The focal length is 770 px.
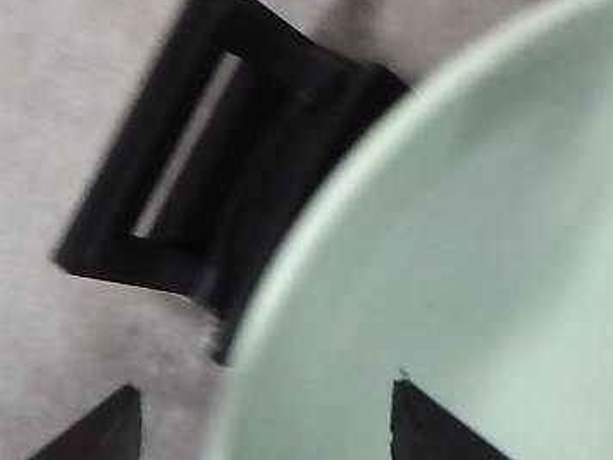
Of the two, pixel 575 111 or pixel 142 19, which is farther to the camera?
pixel 142 19

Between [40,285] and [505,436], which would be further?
[40,285]

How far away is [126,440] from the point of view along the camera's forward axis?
110 mm

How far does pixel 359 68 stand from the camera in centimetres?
28.2

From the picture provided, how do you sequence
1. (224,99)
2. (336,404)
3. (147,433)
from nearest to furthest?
(336,404)
(224,99)
(147,433)

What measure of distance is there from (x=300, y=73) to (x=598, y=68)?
0.450 feet

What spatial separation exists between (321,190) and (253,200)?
27 millimetres

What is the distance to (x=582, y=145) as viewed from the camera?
0.185 metres

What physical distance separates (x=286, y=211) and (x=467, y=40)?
93 mm

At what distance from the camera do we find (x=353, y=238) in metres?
0.161

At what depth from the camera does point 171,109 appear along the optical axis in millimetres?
263

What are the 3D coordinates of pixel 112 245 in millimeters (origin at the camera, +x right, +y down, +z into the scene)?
(-68, 5, 267)

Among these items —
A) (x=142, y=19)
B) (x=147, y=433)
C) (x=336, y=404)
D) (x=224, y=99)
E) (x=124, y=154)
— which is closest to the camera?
(x=336, y=404)

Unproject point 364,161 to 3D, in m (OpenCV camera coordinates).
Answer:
(0.011, -0.014, 0.154)

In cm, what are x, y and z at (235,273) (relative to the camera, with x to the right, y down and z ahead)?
(-2.7, 1.6, 29.4)

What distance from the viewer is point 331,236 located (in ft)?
0.503

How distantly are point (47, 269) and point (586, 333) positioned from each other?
26.0 cm

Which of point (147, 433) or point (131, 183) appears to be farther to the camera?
point (147, 433)

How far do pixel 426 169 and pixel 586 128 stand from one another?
0.042 m

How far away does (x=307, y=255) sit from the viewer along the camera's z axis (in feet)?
0.491

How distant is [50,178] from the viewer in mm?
379

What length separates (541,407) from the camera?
20.3 cm

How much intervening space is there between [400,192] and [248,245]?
13.3 centimetres
